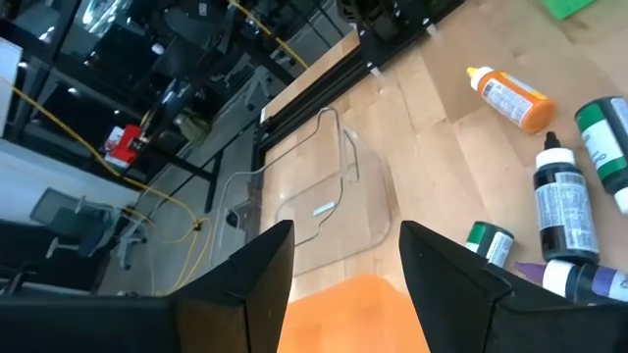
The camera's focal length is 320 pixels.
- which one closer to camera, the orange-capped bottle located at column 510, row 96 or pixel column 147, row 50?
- the orange-capped bottle located at column 510, row 96
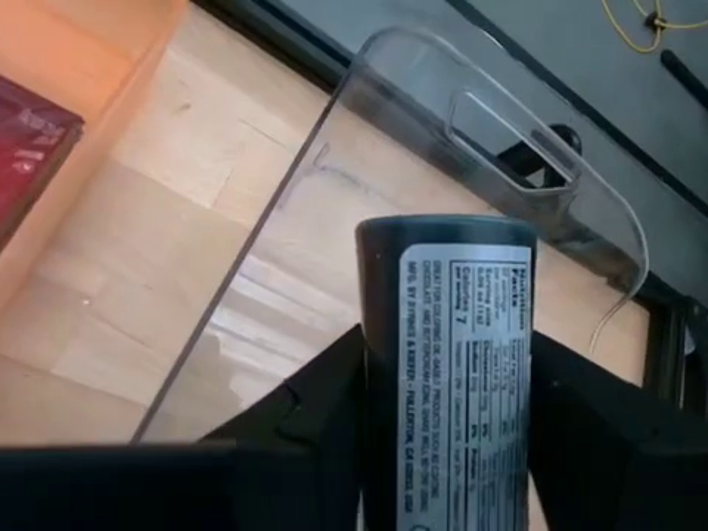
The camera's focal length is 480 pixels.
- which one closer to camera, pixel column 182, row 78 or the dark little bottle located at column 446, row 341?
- the dark little bottle located at column 446, row 341
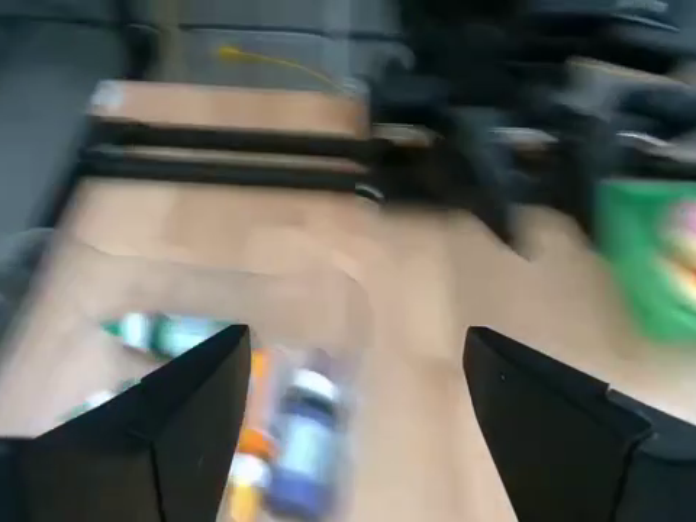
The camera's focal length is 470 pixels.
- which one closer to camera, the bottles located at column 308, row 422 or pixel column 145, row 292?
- the bottles located at column 308, row 422
